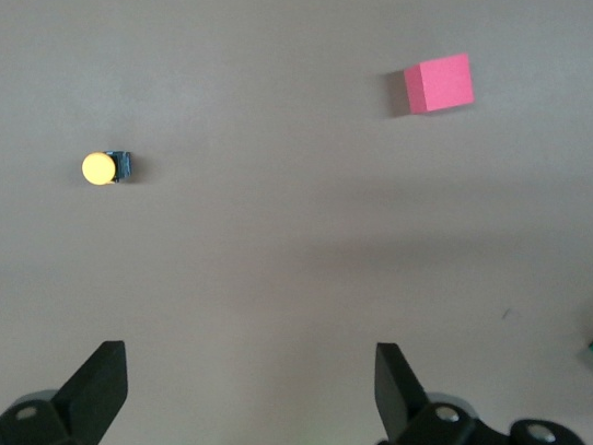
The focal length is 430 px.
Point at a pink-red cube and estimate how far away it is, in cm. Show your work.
Position in the image: (440, 84)
Edges: (407, 90), (470, 77)
Size in pixels = √((470 − 407)² + (90 − 77)²) = 64 px
True size ≈ 7.7 cm
Distance from the camera = focal length × true size ÷ size in pixels = 430 × 7.7 ÷ 64 = 51.7 cm
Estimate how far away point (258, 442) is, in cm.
65.9
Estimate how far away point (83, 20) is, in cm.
54.8
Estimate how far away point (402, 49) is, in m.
0.56
